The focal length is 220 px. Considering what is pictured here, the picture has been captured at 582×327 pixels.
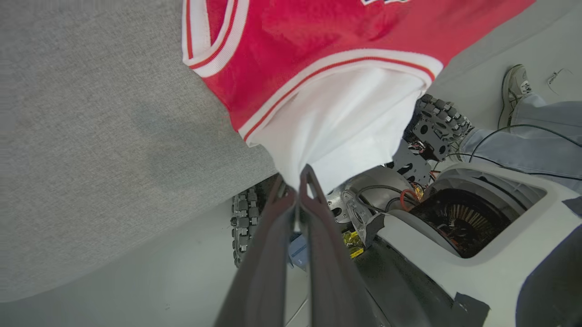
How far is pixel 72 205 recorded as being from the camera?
0.624 feet

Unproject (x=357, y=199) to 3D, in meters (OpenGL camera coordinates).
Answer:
(0.130, -0.089, -0.432)

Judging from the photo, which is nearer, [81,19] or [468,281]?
[81,19]

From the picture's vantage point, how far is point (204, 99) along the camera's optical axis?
19.4 centimetres

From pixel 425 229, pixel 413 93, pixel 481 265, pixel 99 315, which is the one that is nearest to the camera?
pixel 413 93

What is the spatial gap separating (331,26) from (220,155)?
6.09 inches

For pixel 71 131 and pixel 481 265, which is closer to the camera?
pixel 71 131

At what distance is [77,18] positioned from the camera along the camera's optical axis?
0.477 feet

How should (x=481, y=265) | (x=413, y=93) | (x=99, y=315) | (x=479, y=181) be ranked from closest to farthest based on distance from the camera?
1. (x=413, y=93)
2. (x=481, y=265)
3. (x=479, y=181)
4. (x=99, y=315)

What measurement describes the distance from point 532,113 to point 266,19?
94.3 centimetres

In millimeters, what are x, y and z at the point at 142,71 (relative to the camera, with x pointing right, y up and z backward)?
(-115, 65, -170)

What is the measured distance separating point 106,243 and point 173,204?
7.8 cm

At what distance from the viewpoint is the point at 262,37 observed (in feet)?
0.589

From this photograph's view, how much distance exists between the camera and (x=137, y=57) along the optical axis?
0.166m

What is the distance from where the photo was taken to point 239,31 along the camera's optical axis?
6.90 inches

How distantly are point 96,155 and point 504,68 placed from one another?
1.052 meters

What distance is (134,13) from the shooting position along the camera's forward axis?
155mm

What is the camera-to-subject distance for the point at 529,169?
533mm

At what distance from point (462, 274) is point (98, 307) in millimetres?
963

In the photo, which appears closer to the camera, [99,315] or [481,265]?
[481,265]

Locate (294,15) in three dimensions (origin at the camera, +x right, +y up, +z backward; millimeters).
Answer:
(3, 113, -180)

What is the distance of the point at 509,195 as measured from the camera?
0.847 feet

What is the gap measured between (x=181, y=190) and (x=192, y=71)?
0.384ft
